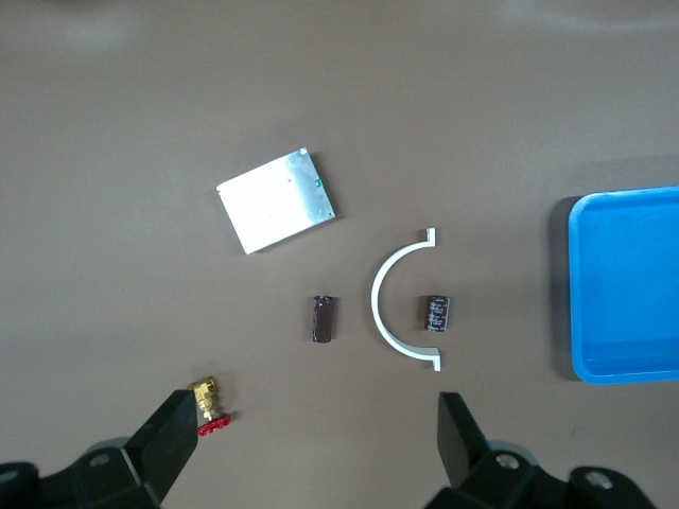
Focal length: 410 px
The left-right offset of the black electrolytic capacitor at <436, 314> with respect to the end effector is 13.7 centimeters right.
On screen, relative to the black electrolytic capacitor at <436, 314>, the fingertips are lower.
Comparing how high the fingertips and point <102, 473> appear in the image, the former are higher.
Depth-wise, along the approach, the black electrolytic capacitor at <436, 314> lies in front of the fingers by 39.4 centimeters.
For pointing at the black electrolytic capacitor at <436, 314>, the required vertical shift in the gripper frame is down.
